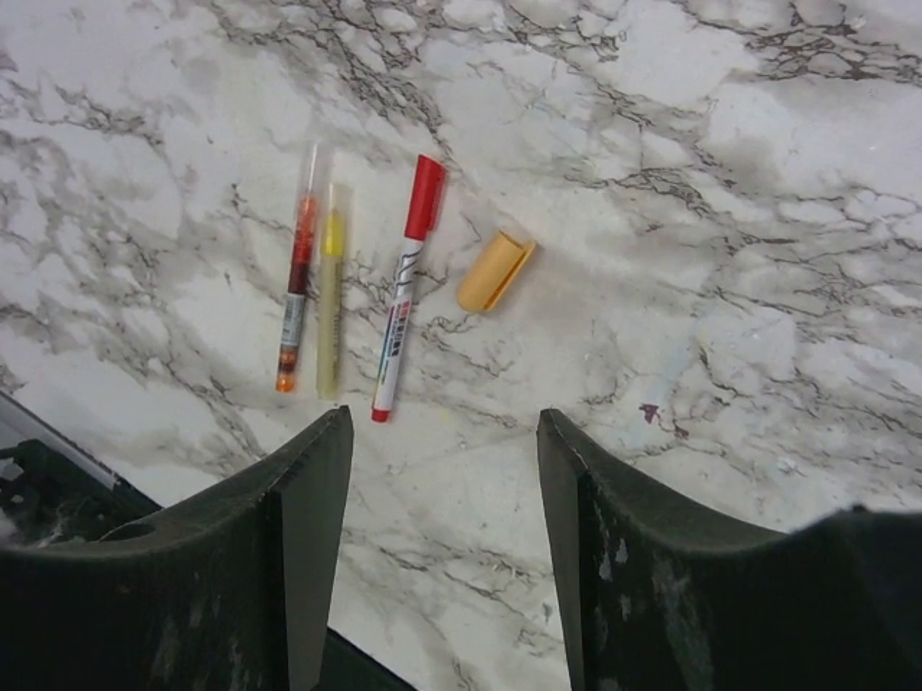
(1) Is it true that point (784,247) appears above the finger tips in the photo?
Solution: yes
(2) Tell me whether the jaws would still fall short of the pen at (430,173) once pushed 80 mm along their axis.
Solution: yes
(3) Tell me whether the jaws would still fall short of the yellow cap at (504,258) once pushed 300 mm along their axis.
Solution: no
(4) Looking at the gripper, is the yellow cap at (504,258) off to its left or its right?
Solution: right
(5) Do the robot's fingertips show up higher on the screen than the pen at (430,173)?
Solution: no
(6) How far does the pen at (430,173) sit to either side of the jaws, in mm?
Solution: 11 mm left
